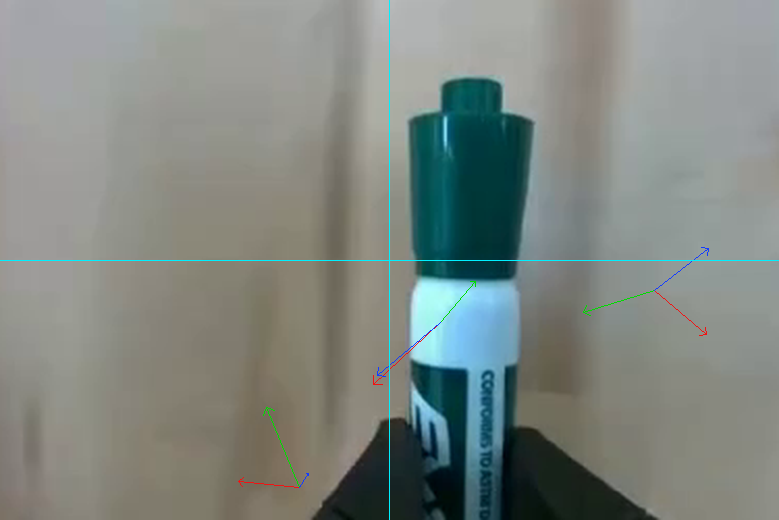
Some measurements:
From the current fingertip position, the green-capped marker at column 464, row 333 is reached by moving 3 millimetres left, 26 millimetres up and 12 millimetres back.
